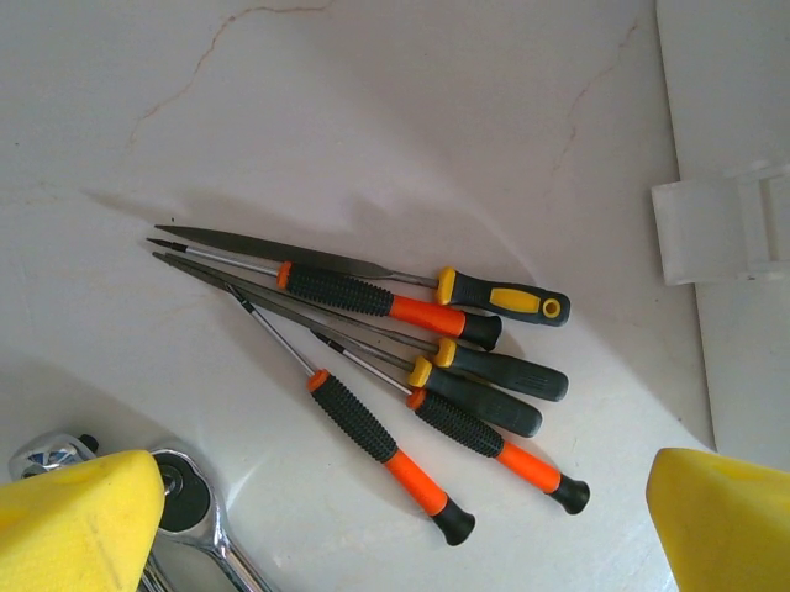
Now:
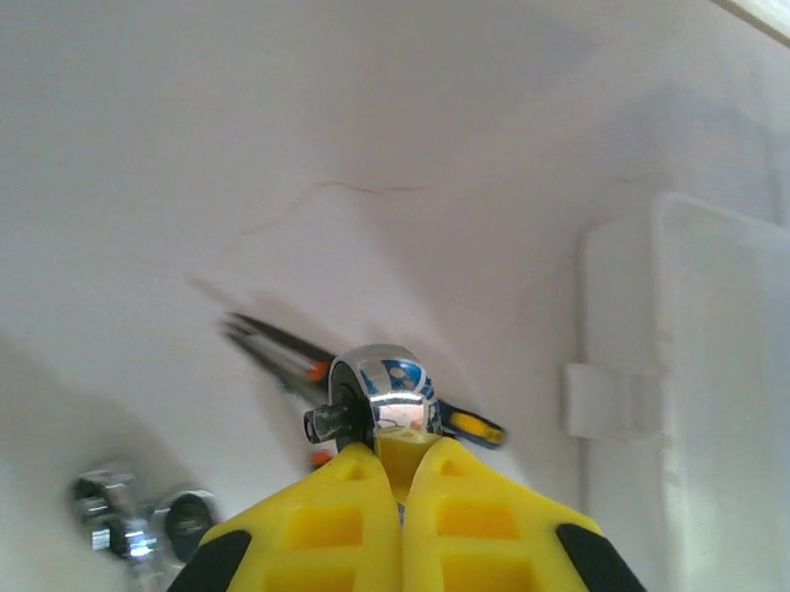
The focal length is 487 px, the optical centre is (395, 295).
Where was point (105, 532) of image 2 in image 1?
hidden
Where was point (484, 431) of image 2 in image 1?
[537, 304]
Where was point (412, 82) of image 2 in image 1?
out of view
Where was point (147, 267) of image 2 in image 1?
[29, 193]
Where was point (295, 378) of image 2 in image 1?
[258, 287]
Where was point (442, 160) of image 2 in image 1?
out of view
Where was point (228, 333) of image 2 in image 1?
[160, 253]
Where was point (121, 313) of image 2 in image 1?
[17, 259]
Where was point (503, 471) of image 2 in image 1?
[577, 350]
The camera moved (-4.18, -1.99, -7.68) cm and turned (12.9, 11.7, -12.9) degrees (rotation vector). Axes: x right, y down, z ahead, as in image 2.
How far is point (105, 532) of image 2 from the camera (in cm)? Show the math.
Match in image 1: hidden, so can't triangulate
Estimated depth ~ 19.8 cm
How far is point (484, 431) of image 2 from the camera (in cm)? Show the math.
Match in image 1: (537, 304)
Lens distortion: small
Corrected for the turn = (537, 304) rotated by (-12.9, -11.7, 12.9) degrees = (419, 434)
Parallax in x = 419 - 484 = -65 px
Pixels from centre = 419 - 395 = 24 px
Depth = (focal length * move right - pixels from centre * move ahead) / parallax = (487 * (-4.18) - 24 * (-7.68)) / (-65) = (-2035.66 - (-184.32)) / (-65) = -1851.34 / (-65) = 28.5 cm
